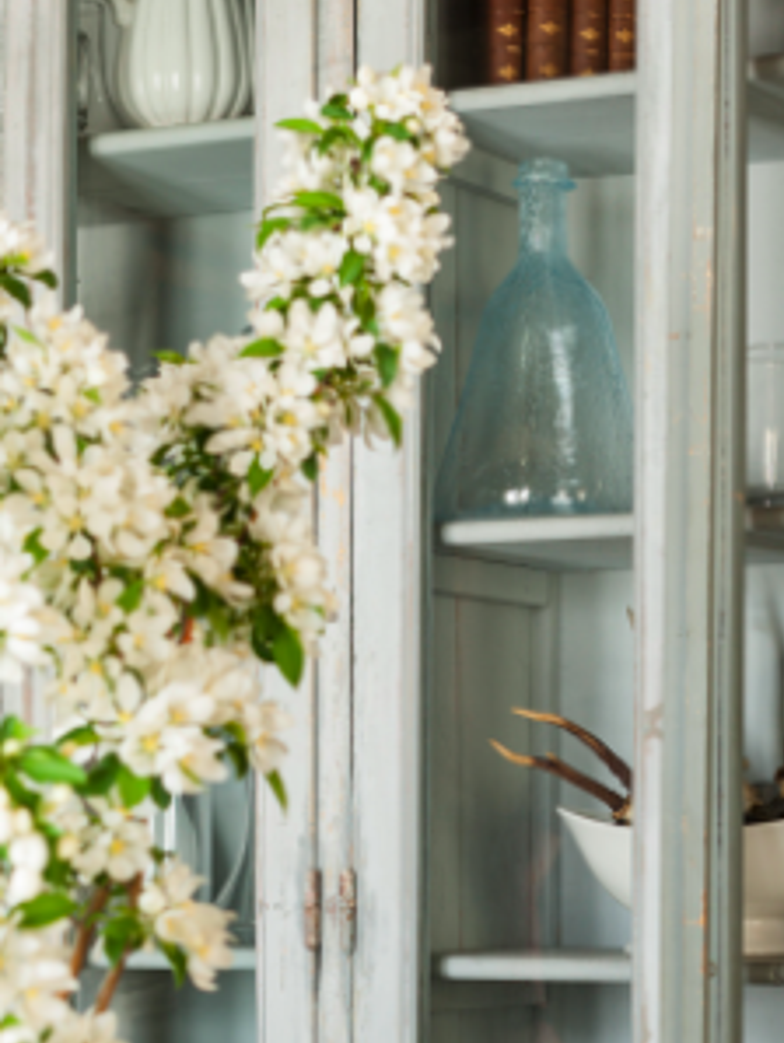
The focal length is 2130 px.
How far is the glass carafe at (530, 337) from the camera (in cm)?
197.8
